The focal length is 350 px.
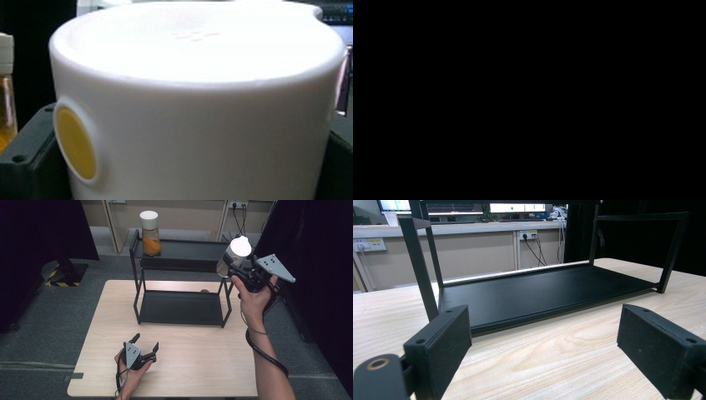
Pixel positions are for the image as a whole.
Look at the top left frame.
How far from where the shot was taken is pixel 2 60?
266 millimetres

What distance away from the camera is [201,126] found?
5.4 centimetres

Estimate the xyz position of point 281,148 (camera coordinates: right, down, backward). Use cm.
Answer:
(1.8, 0.8, -6.1)

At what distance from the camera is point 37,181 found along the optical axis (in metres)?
0.069

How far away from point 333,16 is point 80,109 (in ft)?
16.619

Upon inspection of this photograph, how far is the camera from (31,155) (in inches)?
2.79

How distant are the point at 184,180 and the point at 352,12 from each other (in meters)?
5.085

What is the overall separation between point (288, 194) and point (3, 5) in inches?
52.91

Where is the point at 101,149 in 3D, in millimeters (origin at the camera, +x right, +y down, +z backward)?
(-13, 9, -60)

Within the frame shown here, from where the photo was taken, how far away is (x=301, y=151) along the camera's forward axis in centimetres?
6.4

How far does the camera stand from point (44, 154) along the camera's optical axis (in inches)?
2.85

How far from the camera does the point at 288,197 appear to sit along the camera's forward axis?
0.067 meters

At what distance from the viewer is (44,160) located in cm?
7.2

